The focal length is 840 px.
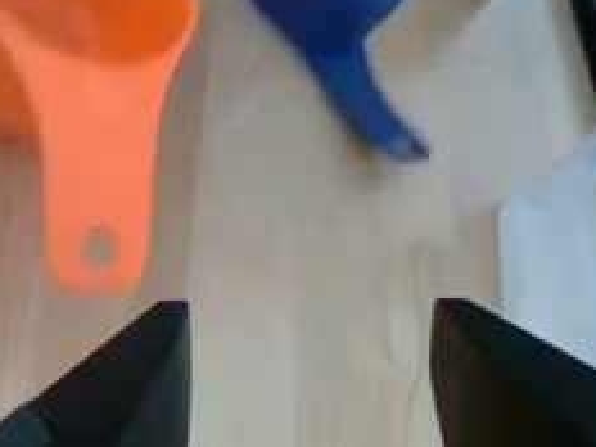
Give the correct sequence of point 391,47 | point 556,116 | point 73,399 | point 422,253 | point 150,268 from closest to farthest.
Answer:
point 73,399
point 150,268
point 422,253
point 391,47
point 556,116

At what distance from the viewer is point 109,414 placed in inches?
2.83

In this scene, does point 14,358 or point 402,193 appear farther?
point 402,193

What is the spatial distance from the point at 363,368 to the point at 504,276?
0.114 metres

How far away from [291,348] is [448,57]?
0.744ft

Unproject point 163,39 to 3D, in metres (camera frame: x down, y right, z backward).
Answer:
(-0.056, -0.041, -0.250)

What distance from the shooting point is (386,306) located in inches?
13.09

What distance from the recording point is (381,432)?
0.300 metres

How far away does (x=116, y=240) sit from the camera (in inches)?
8.12

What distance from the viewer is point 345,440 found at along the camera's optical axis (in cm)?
28.7

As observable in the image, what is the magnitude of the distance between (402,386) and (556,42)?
1.066 feet

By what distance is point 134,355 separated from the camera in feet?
0.282

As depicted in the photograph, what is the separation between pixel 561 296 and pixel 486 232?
0.050 meters

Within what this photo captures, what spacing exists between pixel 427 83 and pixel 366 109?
0.228 feet

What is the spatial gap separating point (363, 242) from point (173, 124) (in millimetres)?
93

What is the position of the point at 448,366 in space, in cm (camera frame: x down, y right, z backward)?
(1.7, 1.8, -10.1)

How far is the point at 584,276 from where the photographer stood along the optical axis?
1.436ft

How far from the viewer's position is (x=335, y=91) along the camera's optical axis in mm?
370

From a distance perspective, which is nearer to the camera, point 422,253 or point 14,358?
point 14,358

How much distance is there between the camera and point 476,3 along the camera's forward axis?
0.507 metres

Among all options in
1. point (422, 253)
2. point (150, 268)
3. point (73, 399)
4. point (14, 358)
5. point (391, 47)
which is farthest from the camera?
point (391, 47)

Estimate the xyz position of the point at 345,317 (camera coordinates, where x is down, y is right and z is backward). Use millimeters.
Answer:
(35, 17, -314)

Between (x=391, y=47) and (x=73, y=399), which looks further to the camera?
(x=391, y=47)
